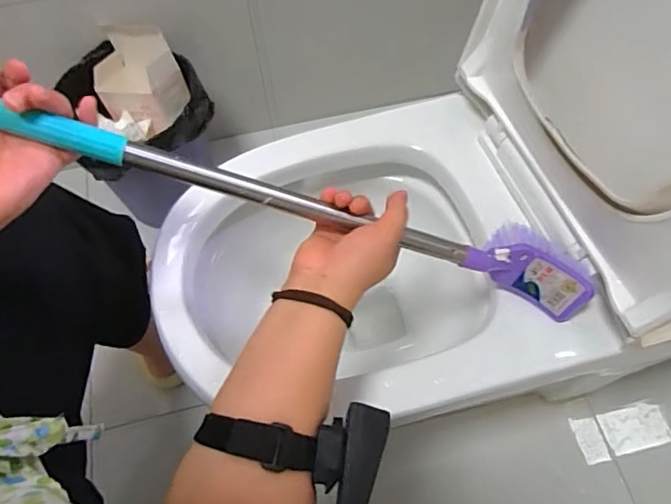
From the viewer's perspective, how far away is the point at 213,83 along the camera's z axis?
1.020 m

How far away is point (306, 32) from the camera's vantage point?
3.225 ft

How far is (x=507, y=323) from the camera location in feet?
1.687

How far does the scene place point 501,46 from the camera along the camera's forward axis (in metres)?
0.552

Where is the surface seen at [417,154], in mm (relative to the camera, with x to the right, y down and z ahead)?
(100, -118, 618)

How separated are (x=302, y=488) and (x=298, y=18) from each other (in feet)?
2.859

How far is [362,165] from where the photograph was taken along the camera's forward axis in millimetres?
648

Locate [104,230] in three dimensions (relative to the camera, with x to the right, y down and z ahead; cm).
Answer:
(-29.1, -2.8, 64.7)

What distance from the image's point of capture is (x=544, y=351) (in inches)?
19.97

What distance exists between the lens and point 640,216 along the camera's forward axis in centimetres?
40.3

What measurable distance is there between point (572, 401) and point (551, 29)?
67.1cm

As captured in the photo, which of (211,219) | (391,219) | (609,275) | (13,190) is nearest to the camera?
(13,190)

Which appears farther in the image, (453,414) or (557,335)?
(453,414)

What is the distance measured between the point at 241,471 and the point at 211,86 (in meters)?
0.871

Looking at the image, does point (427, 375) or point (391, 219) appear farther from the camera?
point (427, 375)

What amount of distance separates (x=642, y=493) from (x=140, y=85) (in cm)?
149.3

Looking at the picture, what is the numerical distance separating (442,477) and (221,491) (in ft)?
2.018

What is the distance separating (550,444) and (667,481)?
0.601m

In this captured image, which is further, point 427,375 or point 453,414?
point 453,414

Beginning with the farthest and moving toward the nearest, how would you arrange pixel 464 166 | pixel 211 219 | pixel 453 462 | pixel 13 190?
pixel 453 462
pixel 464 166
pixel 211 219
pixel 13 190

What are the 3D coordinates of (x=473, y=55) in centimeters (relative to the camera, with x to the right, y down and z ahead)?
(15.7, -22.3, 57.6)

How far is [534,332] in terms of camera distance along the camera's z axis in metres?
0.512

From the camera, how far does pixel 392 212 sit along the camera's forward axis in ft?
1.420
